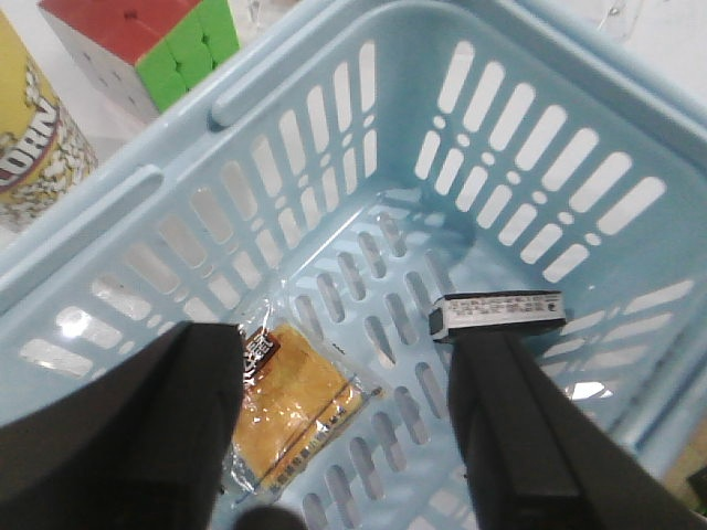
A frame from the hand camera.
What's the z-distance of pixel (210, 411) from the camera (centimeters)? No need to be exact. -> 9 centimeters
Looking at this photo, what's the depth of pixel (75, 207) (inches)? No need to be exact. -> 8 inches
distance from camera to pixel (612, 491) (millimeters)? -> 70 millimeters
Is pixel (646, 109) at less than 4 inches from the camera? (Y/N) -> N
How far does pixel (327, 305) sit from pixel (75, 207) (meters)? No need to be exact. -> 0.20 meters
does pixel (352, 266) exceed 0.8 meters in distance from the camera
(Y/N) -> N
